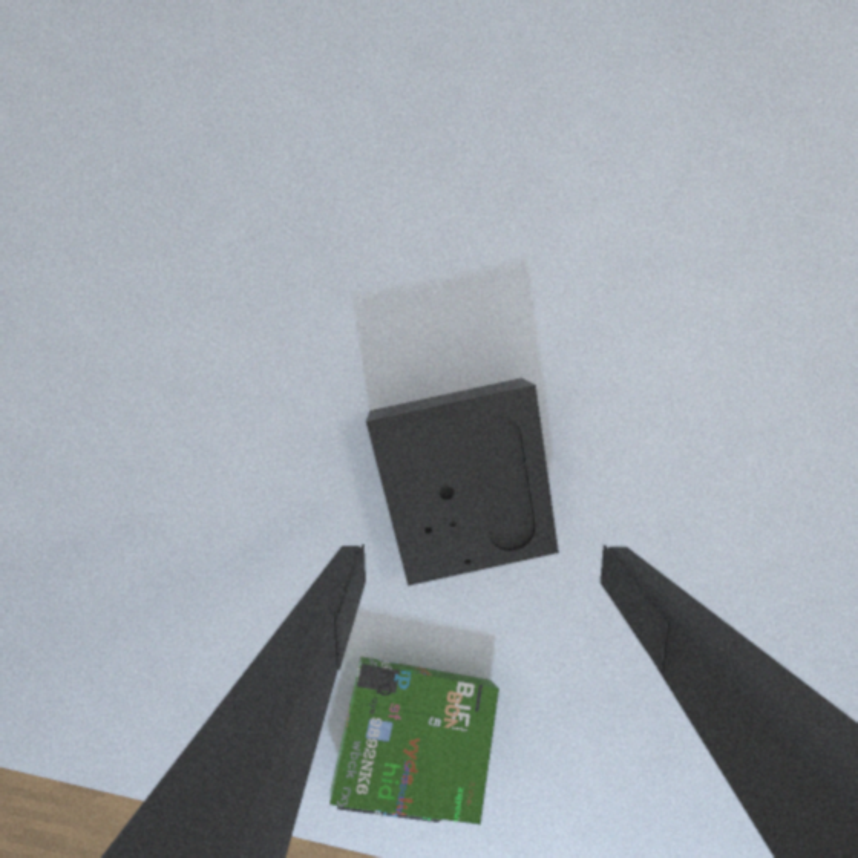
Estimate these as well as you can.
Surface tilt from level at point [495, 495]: 0°
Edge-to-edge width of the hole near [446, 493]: 0.012 m
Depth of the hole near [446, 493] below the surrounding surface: 0.009 m
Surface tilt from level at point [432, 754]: 31°
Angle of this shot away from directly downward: 15°
